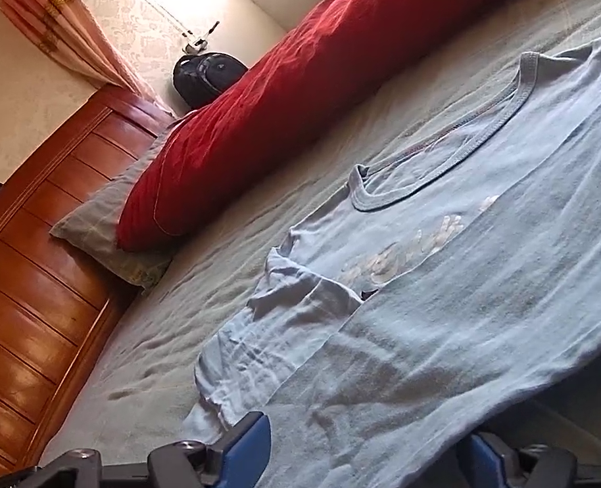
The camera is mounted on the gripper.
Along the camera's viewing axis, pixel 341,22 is 65 cm out.
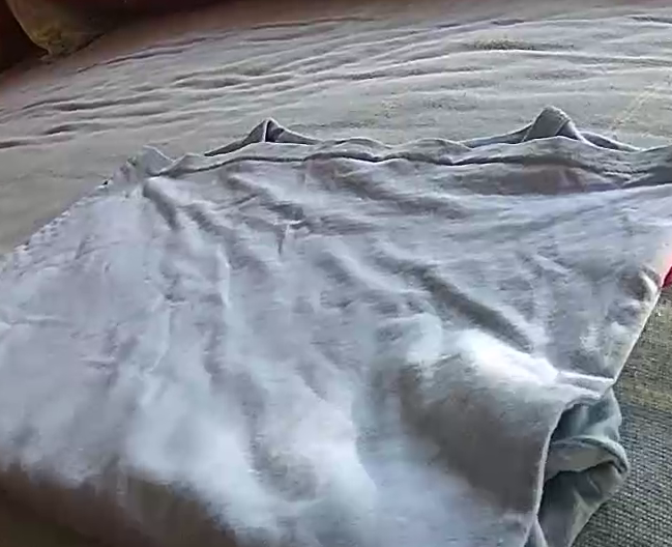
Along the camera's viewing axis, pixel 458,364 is 22 cm out.
